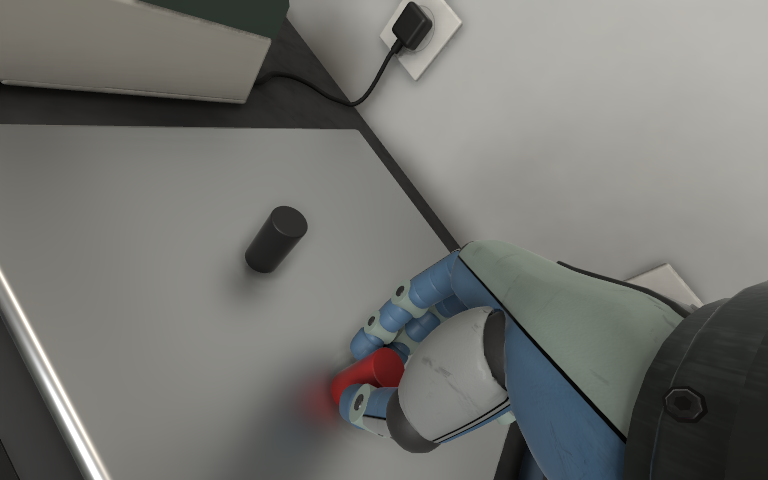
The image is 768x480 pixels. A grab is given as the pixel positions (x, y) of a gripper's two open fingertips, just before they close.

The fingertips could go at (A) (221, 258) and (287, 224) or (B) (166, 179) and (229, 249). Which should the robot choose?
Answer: A

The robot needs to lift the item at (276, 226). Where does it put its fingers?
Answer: [[236, 219], [294, 284]]

